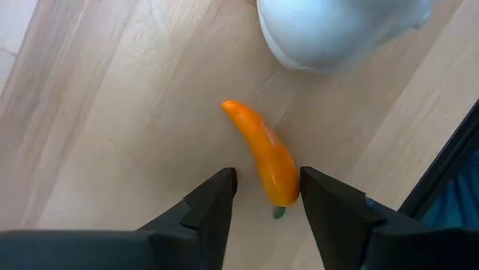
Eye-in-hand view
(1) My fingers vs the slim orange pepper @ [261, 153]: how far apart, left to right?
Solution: 0.2 cm left
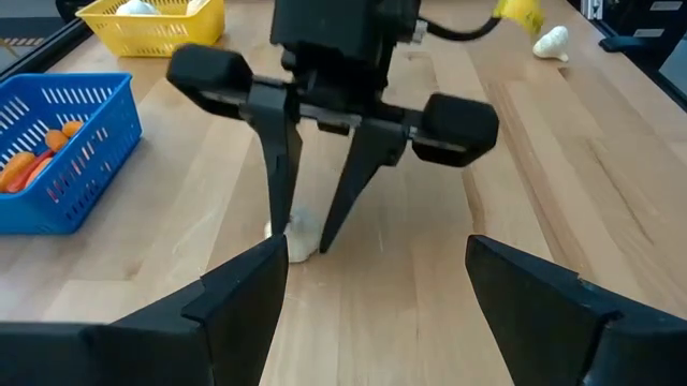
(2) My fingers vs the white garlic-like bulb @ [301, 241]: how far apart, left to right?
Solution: 4.2 cm left
